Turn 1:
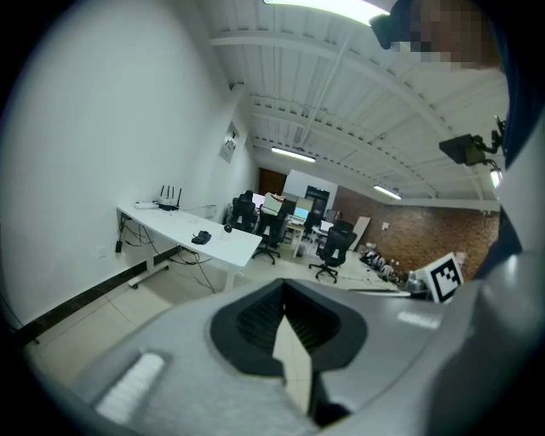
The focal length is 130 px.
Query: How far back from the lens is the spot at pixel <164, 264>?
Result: It's roughly 1.17 meters from the lens.
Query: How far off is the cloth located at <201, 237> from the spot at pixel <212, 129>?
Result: It's about 1.74 meters.
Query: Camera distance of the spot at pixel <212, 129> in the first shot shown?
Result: Roughly 1.57 meters.
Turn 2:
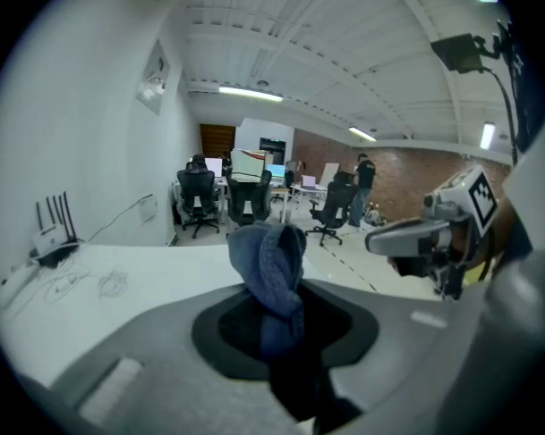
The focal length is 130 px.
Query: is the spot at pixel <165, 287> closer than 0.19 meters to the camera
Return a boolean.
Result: false
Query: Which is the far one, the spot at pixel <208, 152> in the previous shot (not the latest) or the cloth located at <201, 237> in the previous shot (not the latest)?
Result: The spot at pixel <208, 152> in the previous shot (not the latest).
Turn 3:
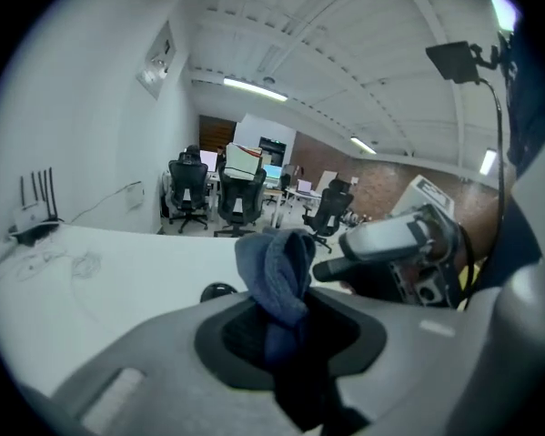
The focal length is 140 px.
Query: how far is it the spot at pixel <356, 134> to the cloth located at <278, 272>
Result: Approximately 4.88 meters.
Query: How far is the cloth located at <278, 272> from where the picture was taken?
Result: Maybe 0.08 meters.
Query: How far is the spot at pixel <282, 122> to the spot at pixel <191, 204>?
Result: 3.11 meters or so.
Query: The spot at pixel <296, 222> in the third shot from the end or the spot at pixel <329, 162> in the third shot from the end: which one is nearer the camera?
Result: The spot at pixel <296, 222> in the third shot from the end is closest.
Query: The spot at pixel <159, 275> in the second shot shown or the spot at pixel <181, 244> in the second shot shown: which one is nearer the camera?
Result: The spot at pixel <159, 275> in the second shot shown, by the look of it.
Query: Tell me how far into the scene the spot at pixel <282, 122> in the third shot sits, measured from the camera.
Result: Close to 3.22 meters.
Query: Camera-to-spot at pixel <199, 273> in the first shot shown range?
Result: About 1.36 meters from the camera.
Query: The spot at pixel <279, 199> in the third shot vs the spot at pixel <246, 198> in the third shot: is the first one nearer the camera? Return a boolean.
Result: false
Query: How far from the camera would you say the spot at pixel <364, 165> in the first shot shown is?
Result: Looks like 3.12 meters.
